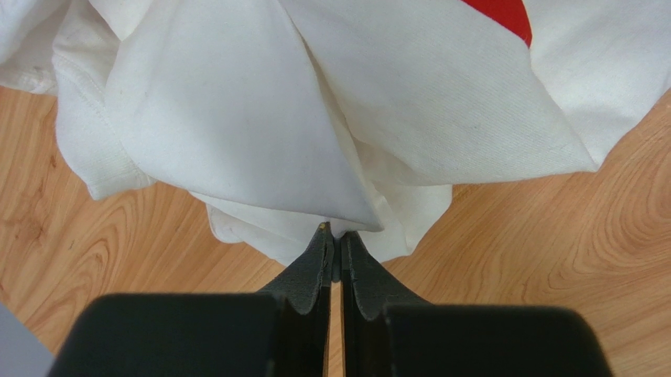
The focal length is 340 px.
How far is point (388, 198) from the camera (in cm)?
17.8
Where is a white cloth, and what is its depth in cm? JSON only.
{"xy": [311, 109], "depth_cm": 12.3}
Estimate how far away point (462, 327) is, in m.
0.031
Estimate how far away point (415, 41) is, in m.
0.101
